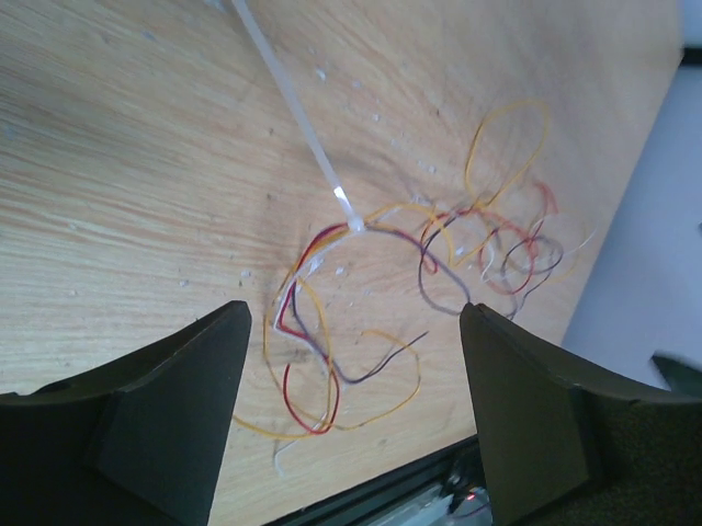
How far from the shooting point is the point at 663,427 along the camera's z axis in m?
0.050

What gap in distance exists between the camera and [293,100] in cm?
22.1

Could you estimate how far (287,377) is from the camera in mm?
292

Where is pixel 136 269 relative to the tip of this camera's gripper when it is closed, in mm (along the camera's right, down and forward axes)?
(-91, -16, 43)

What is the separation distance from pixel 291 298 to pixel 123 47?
157mm

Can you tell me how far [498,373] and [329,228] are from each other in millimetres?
180

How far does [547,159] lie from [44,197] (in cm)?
47.7

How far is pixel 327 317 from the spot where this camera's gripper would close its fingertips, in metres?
0.152

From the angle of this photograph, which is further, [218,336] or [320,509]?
[320,509]

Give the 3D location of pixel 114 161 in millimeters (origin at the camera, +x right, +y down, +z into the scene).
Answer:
(-96, -41, 172)

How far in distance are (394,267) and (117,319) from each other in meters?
0.202

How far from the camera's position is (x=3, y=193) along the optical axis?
150mm

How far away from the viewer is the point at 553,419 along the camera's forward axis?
0.077m

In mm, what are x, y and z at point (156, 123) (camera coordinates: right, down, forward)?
(-81, -59, 178)

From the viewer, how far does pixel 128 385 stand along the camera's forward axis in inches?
2.94

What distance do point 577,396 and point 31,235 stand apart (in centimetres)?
18.4

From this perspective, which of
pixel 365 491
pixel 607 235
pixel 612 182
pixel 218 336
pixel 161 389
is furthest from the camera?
pixel 607 235

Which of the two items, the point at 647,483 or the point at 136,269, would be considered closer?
the point at 647,483

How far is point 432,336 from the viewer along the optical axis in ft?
1.400

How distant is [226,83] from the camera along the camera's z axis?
0.634ft

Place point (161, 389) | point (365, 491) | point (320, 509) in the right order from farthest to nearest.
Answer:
point (365, 491) > point (320, 509) > point (161, 389)

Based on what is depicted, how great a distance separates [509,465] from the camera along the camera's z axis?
9.9 cm

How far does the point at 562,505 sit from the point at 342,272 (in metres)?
0.226

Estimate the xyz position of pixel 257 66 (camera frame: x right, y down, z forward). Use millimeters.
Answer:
(-44, -93, 201)

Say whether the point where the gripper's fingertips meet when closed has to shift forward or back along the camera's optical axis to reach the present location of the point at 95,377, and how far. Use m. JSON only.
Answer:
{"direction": "back", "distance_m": 0.070}

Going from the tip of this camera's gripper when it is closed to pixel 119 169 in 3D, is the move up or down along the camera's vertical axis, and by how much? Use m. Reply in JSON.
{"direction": "up", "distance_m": 0.057}

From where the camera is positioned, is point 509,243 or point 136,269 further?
point 509,243
